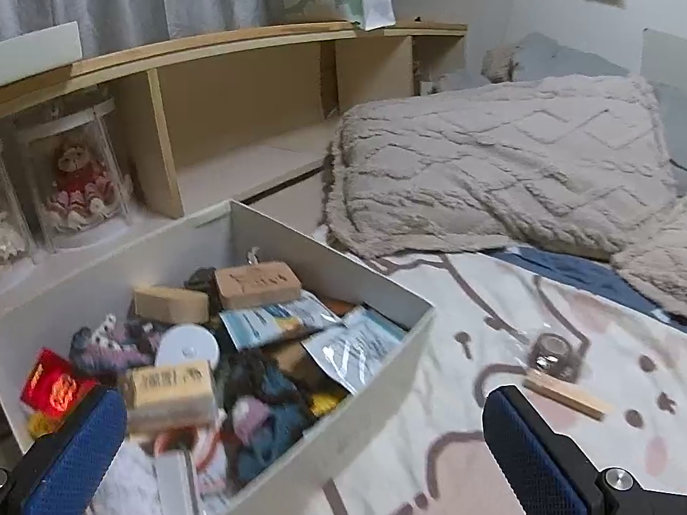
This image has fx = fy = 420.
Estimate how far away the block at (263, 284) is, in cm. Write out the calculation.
Actual size ~ 7.4 cm
Edges: (219, 291), (298, 279)
Apparent size = sqrt((298 - 219)**2 + (291 - 279)**2) = 80 px
Distance = focal length * actual size / apparent size = 420 * 7.4 / 80 = 38.9 cm
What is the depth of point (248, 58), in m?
0.92
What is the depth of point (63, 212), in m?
0.60
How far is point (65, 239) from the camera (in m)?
0.61
